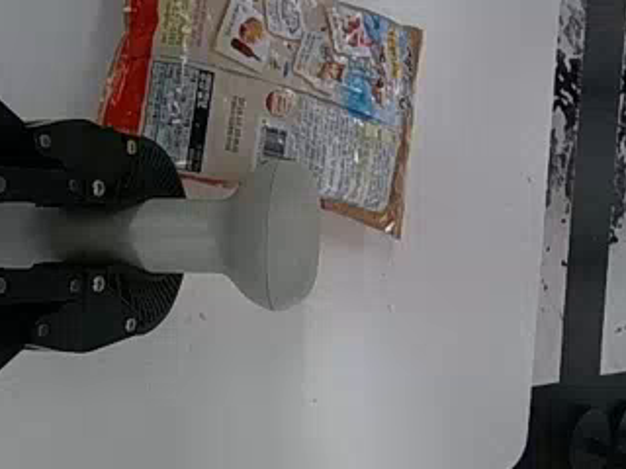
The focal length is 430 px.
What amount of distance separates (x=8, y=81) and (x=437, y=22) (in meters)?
0.345

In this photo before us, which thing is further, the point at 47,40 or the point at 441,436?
the point at 441,436

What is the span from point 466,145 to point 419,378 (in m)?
0.228

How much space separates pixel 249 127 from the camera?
0.841 ft

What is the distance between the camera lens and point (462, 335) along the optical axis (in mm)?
419

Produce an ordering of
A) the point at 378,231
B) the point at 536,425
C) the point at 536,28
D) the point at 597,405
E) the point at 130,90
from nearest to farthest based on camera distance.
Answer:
the point at 130,90 < the point at 378,231 < the point at 536,28 < the point at 536,425 < the point at 597,405

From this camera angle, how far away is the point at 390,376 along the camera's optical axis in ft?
1.231

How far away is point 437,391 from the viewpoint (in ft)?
1.323

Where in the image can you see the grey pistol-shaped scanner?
(278,237)

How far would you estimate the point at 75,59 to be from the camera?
25.3 centimetres

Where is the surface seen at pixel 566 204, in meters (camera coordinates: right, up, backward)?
(1.073, 0.128, -1.781)

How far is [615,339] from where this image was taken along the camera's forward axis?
201.5cm

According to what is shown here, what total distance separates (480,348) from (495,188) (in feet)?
0.544

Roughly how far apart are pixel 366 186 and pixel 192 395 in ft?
0.620

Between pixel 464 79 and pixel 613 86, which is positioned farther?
pixel 613 86

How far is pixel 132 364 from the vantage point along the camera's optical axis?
273 millimetres

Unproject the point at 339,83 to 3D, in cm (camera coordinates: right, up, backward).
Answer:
(1.8, 10.3, -28.7)

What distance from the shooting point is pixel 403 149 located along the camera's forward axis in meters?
0.325
